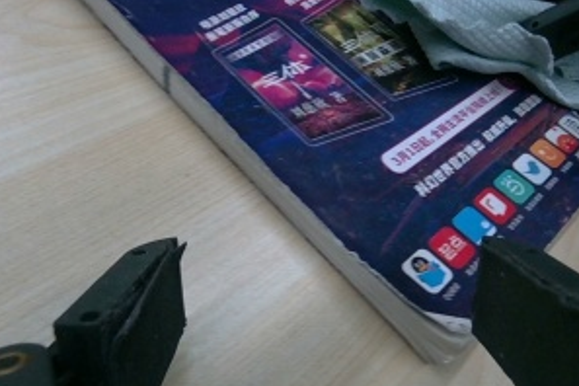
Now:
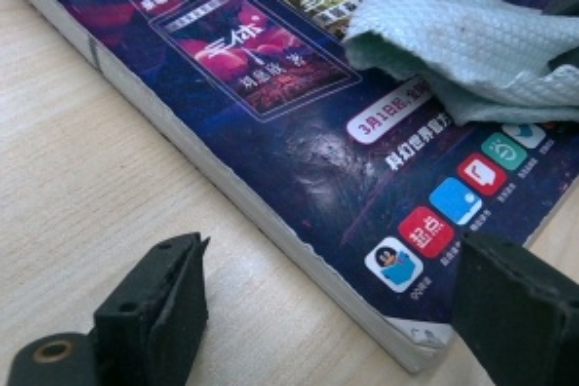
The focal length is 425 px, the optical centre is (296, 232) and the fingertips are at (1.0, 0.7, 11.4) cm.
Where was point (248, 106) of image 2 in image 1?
[299, 132]
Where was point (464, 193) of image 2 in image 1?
[481, 220]
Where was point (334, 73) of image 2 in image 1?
[369, 111]
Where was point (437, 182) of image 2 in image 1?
[458, 209]
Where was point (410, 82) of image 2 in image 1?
[431, 125]
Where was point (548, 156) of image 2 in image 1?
[552, 192]
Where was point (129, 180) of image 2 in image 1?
[193, 187]
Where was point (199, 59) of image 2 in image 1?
[256, 87]
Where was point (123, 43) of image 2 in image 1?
[193, 71]
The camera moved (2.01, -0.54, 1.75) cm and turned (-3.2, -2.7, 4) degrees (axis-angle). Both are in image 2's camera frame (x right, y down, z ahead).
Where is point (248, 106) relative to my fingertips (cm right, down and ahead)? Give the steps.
Match in image 1: (299, 132)
Lens distortion: small
Corrected for the turn = (299, 132) rotated by (3.2, 2.7, -4) degrees = (311, 106)
Disparity in x = 311 − 248 = 63 px
Pixels from centre = 311 − 296 = 15 px
Depth = (focal length × move right − pixels from centre × move ahead) ÷ disparity = (425 × 2.01 − 15 × 1.75) ÷ 63 = (854.25 − 26.25) ÷ 63 = 828 ÷ 63 = 13.1 cm
Right of the camera = (x − centre x) × depth ÷ focal length = (248 − 296) × 13.1 ÷ 425 = -1.5 cm
Down from the camera = (y − centre y) × depth ÷ focal length = (106 − 232) × 13.1 ÷ 425 = -3.9 cm
Offset = (right, down, depth) − fingertips = (-1.5, -3.9, 13.1) − (1.0, 0.7, 11.4) = (-2.5, -4.6, 1.7) cm
Between the fingers? no
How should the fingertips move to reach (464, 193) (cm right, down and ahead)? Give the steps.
Match in image 1: (481, 220)
Lens distortion: small
Corrected for the turn = (481, 220) rotated by (3.2, 2.7, -4) degrees = (504, 182)
Disparity in x = 504 − 464 = 40 px
Pixels from centre = 504 − 296 = 208 px
Depth = (focal length × move right − pixels from centre × move ahead) ÷ disparity = (425 × 2.01 − 208 × 1.75) ÷ 40 = (854.25 − 364) ÷ 40 = 490.25 ÷ 40 = 12.3 cm
Right of the camera = (x − centre x) × depth ÷ focal length = (464 − 296) × 12.3 ÷ 425 = 4.9 cm
Down from the camera = (y − centre y) × depth ÷ focal length = (193 − 232) × 12.3 ÷ 425 = -1.1 cm
Offset = (right, down, depth) − fingertips = (4.9, -1.1, 12.3) − (1.0, 0.7, 11.4) = (3.9, -1.8, 0.9) cm
Between the fingers? maybe
